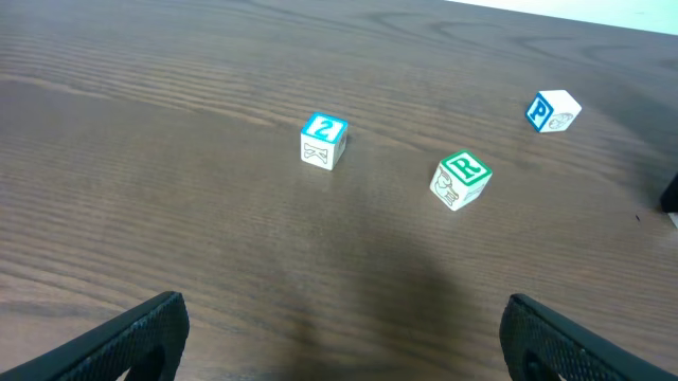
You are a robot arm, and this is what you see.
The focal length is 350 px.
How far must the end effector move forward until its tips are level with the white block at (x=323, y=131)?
About 18.6 cm along the axis.
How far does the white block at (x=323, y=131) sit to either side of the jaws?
Roughly 1.4 cm left for the white block at (x=323, y=131).
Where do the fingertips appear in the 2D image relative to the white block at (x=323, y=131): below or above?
The fingertips appear below the white block at (x=323, y=131) in the 2D image.
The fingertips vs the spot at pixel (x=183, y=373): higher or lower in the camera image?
In the camera image, the fingertips appear higher than the spot at pixel (x=183, y=373).
